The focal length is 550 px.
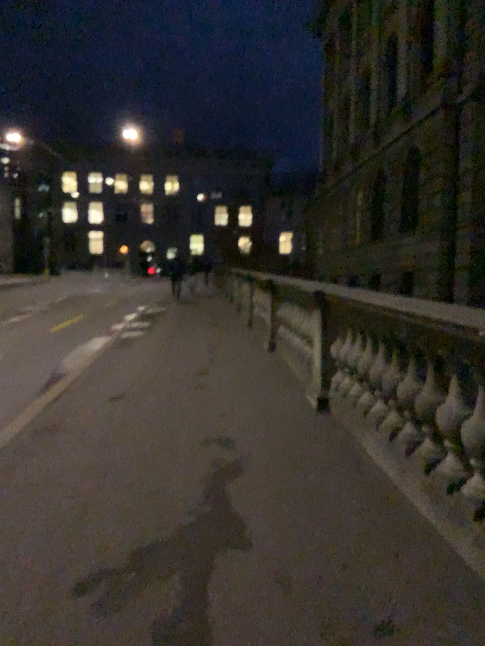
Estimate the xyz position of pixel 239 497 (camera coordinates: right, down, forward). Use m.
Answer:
(-0.01, 1.00, 3.02)

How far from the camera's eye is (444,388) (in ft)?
8.93

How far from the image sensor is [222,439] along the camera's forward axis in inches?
156

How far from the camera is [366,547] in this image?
2445 mm

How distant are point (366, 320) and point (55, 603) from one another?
2647 millimetres

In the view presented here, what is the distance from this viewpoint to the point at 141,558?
7.94 ft

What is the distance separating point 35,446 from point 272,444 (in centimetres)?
171

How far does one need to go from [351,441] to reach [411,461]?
820mm

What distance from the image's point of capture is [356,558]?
237 cm

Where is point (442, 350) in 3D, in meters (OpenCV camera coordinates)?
(1.03, 0.18, 2.80)

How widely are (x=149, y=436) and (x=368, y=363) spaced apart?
1.71m

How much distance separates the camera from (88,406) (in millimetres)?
4922

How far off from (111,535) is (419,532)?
1461 millimetres

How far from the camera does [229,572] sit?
7.50 ft

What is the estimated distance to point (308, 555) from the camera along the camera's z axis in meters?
2.41

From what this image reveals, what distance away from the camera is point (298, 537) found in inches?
101

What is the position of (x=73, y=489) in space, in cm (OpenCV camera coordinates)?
(-98, 101, 318)
